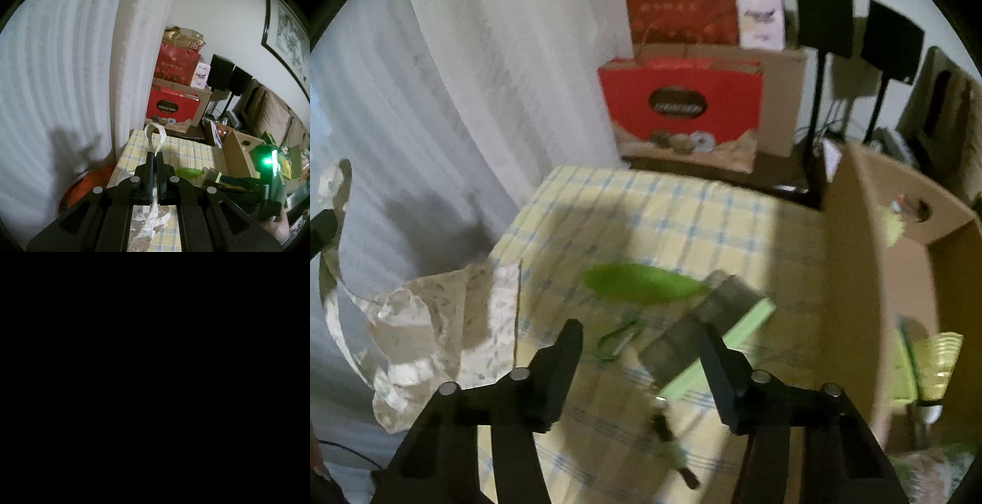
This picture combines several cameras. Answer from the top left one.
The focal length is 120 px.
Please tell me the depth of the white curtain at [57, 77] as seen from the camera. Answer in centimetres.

16.4 centimetres

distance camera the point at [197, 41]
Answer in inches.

19.8 inches

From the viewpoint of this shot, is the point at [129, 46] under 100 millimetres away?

no

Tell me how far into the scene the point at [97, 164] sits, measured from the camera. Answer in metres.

0.412 metres

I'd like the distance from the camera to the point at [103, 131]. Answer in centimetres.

33.2 centimetres

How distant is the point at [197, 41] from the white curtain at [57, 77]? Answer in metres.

0.653 metres

